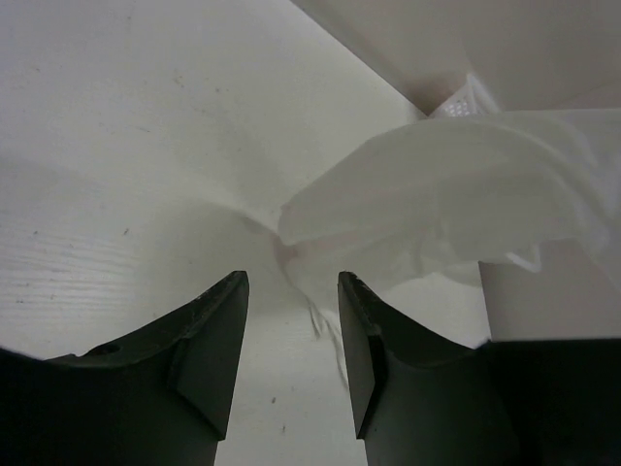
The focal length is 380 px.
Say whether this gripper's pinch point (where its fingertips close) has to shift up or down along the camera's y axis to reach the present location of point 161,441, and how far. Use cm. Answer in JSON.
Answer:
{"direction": "down", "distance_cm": 2.1}

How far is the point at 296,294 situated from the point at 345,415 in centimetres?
13.8

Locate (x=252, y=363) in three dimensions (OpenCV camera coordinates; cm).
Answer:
(-4.3, 10.7, 32.3)

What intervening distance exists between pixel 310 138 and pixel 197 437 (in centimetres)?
40.7

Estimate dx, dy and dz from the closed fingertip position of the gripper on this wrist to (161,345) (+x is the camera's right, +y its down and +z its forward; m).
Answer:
(-0.025, 0.006, -0.071)

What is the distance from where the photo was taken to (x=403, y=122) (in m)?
0.667

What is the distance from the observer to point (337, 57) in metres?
0.551

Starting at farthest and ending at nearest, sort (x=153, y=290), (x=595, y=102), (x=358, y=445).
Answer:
(x=595, y=102)
(x=358, y=445)
(x=153, y=290)

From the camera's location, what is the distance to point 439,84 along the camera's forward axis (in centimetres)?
71.4

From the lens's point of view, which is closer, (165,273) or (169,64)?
(165,273)

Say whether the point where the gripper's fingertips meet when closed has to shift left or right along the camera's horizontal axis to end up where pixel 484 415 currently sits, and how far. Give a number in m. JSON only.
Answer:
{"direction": "right", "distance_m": 0.024}

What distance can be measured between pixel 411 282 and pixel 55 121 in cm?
46.9

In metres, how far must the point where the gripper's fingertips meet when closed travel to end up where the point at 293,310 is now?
0.229

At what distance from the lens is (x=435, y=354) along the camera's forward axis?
68mm

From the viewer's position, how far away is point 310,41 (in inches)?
20.00

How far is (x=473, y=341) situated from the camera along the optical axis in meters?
0.672

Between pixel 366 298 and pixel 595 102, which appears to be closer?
pixel 366 298

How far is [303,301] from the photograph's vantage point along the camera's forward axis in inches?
15.13

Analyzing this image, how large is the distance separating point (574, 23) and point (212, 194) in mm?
636

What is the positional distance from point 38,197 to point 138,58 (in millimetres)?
147

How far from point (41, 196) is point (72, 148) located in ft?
0.137

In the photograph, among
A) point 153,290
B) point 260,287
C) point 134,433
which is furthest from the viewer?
point 260,287

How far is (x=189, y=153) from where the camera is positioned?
0.326 metres

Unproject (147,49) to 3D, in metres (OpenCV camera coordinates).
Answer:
(-0.133, -0.162, 0.320)

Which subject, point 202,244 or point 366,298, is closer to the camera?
point 366,298

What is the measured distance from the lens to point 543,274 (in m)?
0.746

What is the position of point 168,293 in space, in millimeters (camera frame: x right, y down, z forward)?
(-101, 41, 283)
